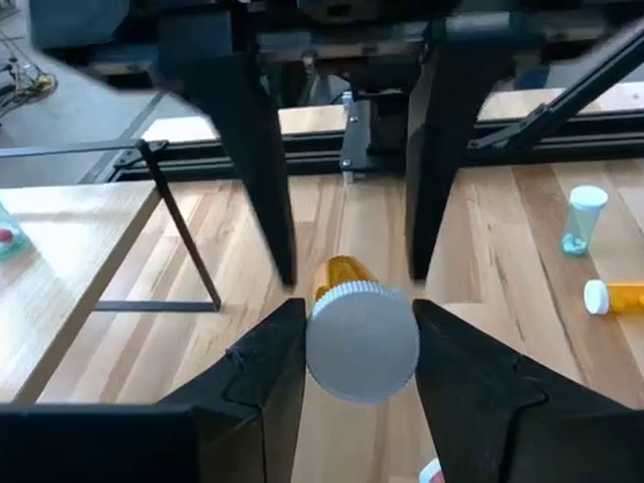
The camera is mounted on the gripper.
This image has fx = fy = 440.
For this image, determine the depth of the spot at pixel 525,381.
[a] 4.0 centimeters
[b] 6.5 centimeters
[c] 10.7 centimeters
[b]
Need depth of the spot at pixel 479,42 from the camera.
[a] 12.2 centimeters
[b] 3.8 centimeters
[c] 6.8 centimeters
[a]
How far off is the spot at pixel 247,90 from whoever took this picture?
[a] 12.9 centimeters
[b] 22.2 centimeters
[a]
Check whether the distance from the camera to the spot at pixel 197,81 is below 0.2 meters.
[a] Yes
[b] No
[a]
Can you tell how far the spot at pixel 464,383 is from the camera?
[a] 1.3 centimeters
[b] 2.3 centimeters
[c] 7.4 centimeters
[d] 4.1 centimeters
[c]
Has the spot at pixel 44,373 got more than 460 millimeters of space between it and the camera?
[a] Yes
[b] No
[b]
